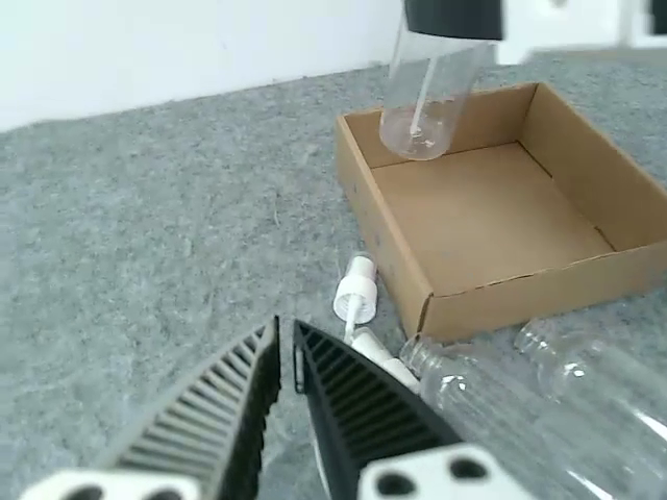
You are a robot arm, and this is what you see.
The picture puts the point at (128,294) at a depth of 32.5 centimeters.
The range from the camera to the point at (340,72) is 53.3 centimeters.
A string stretched from the point at (128,294) to the point at (192,354) would measure 7.3 centimeters.
Looking at the point at (334,191) and the point at (50,71), what sits nearer the lens is the point at (334,191).
For the point at (192,354) versus the point at (263,238), the deeper object is the point at (263,238).
From the lens, the point at (32,329) is about 30.9 centimeters away.
The distance of the point at (340,72) from the point at (263,238) is about 26.8 centimeters.
